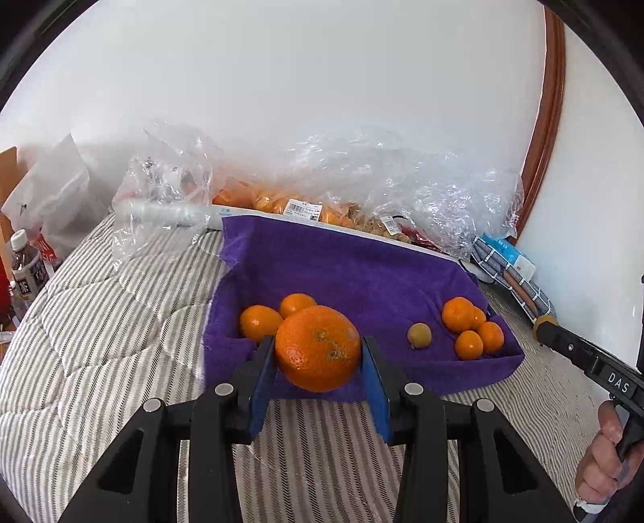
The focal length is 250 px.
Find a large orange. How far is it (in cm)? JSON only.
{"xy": [316, 342], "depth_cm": 10.2}
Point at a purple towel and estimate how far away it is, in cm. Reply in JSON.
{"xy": [387, 287], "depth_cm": 30.1}
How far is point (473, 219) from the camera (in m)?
0.371
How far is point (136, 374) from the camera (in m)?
0.134
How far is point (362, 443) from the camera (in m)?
0.144
